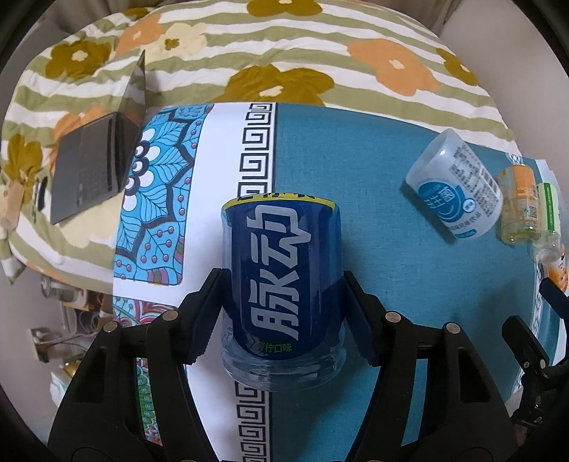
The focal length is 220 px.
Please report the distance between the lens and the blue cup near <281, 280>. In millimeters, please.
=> Maybe 77 mm.
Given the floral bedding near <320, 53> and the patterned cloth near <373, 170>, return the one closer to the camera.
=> The patterned cloth.
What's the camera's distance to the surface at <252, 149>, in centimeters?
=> About 16.6 cm.
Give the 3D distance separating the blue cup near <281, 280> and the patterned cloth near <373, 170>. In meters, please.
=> I get 0.131 m.
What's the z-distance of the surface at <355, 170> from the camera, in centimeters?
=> 16.5 cm from the camera.
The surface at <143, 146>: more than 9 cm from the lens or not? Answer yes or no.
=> yes
